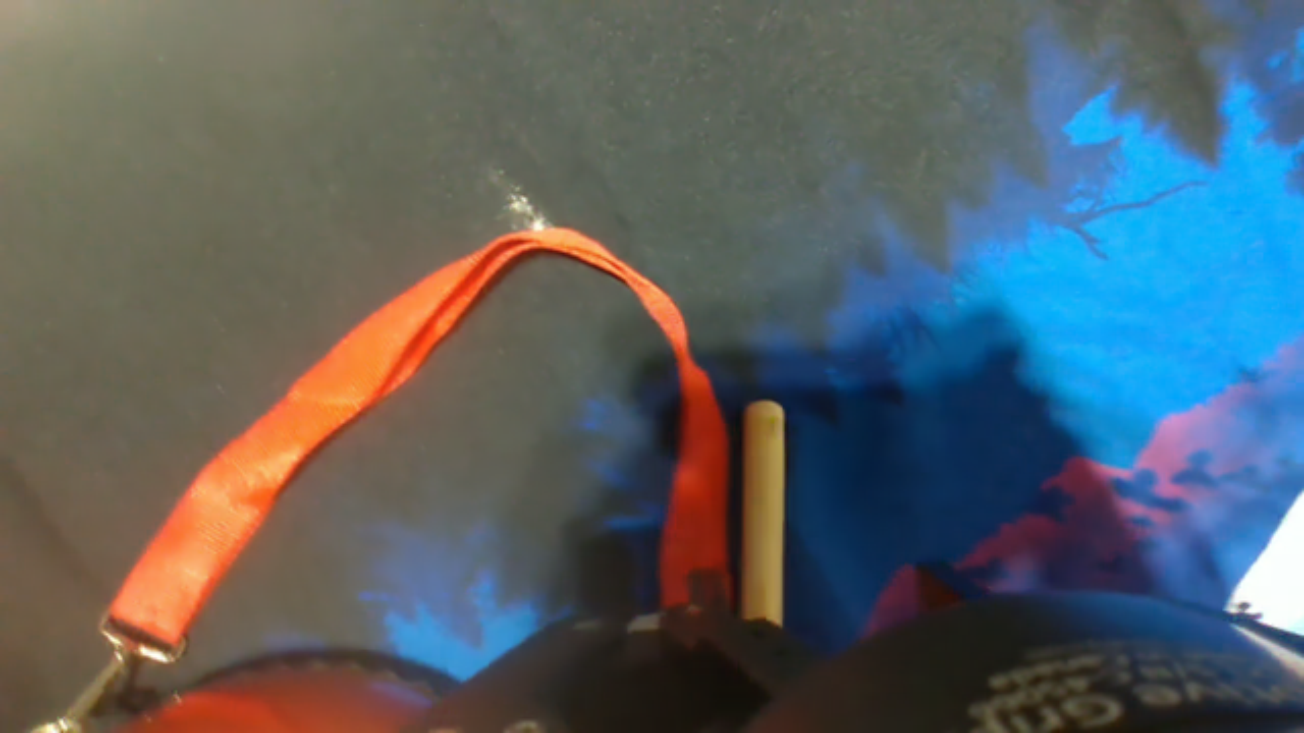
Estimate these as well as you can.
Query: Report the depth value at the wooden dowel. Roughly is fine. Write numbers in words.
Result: Thirty-four centimetres
